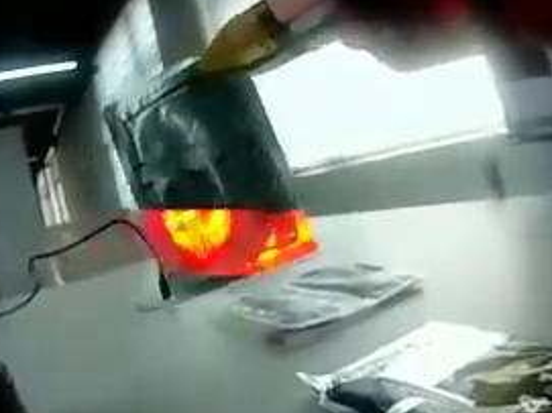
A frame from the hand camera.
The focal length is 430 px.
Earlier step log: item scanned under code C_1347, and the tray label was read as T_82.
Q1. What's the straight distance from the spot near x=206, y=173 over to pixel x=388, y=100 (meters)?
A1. 1.48 m.

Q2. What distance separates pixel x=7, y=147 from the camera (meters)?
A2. 4.76 m.

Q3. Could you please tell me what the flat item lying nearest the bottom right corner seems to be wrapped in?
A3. Shiny, clear plastic

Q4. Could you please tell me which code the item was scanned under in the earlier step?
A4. The item was scanned under code C_1347.

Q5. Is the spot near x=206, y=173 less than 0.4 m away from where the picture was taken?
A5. Yes.

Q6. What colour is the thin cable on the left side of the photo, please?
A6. Black

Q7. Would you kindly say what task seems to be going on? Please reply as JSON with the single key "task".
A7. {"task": "picking up or moving flat packages on a table"}

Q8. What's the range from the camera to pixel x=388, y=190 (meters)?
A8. 1.66 m.

